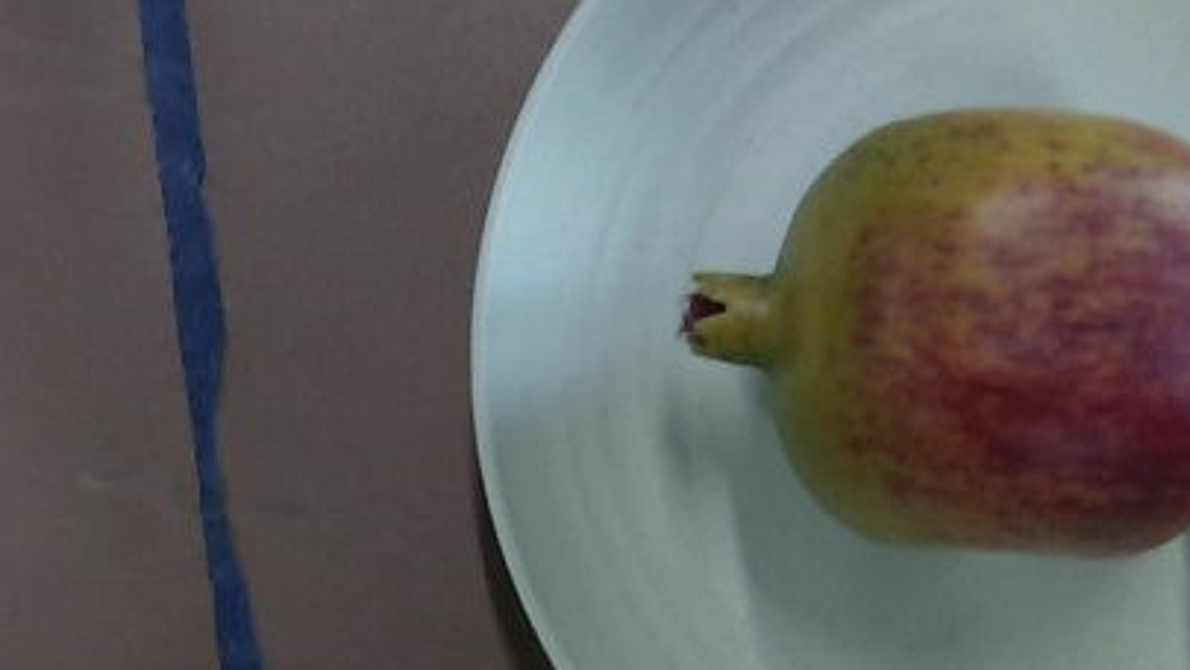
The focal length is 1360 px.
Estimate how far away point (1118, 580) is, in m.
0.255
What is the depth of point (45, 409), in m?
0.290
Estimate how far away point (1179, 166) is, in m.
0.195
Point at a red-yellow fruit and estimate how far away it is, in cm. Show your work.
Location: (1021, 330)
Endpoints: (976, 546), (1004, 109)
Apparent size = sqrt((1004 - 976)^2 + (546 - 109)^2) = 438 px
Actual size ≈ 6.5 cm
Depth = focal length * actual size / apparent size = 1360 * 6.5 / 438 = 20.2 cm
